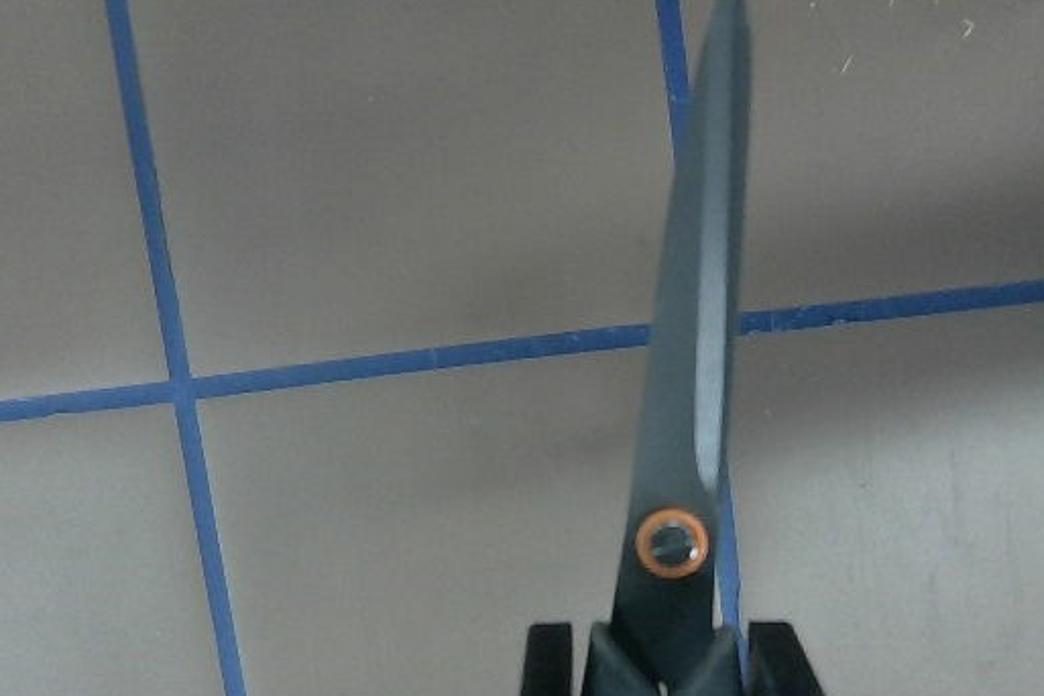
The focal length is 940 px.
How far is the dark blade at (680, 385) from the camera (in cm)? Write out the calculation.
Actual span: about 9.6 cm
Edge pixels: (658, 679), (708, 30)
Span in pixels = sqrt((708 - 658)^2 + (679 - 30)^2) = 651 px
Depth = focal length * actual span / span in pixels = 940 * 9.6 / 651 = 13.9 cm
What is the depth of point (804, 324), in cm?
41.6
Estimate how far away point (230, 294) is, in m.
0.427
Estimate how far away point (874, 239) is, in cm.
41.2
